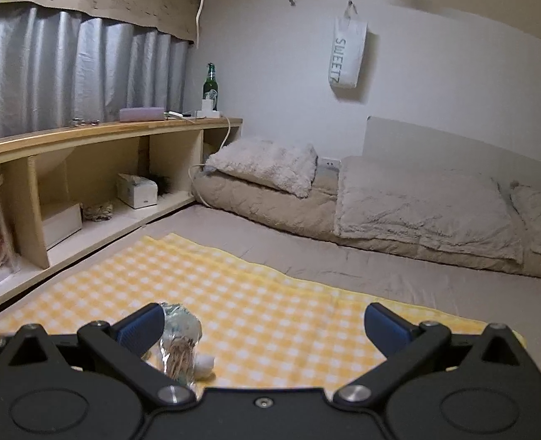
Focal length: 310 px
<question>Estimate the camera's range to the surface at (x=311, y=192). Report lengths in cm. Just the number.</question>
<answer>109.2</answer>
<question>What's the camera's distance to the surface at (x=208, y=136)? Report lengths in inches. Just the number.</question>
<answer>47.7</answer>
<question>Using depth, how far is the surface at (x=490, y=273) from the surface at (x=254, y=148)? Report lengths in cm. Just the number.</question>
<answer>95.3</answer>
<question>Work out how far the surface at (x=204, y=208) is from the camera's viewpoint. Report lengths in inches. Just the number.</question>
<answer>43.7</answer>
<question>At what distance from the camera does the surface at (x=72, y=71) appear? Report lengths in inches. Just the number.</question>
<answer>31.4</answer>
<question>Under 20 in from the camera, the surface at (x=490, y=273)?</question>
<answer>nope</answer>
